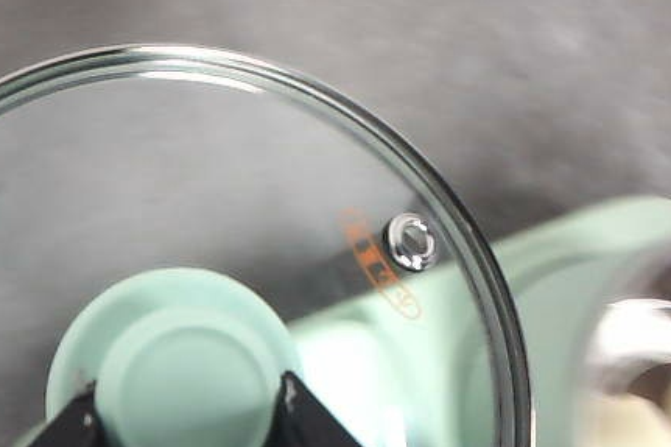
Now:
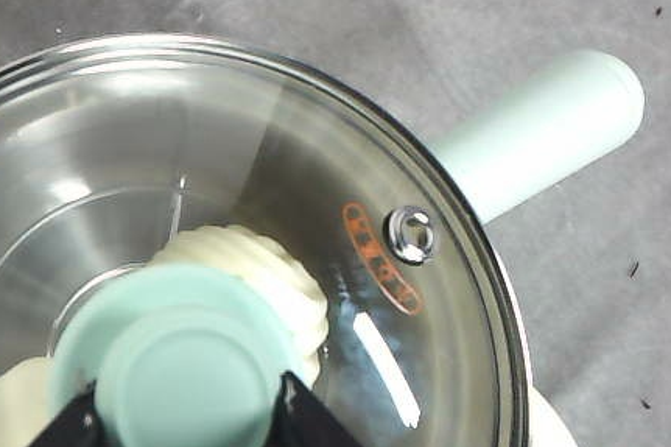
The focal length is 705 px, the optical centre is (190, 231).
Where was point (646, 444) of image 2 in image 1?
out of view
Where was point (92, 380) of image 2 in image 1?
moved
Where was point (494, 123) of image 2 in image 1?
out of view
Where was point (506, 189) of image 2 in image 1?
out of view
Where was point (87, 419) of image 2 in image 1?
on the gripper
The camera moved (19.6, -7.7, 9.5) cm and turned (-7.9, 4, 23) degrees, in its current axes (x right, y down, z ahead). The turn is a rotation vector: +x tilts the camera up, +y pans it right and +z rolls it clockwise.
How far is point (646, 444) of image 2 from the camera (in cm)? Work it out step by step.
Same point in image 1: out of view, so can't triangulate
Depth by eye ≈ 32.3 cm
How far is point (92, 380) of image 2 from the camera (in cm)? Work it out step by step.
Same point in image 1: it moved, so can't triangulate
Depth by eye ≈ 11.6 cm
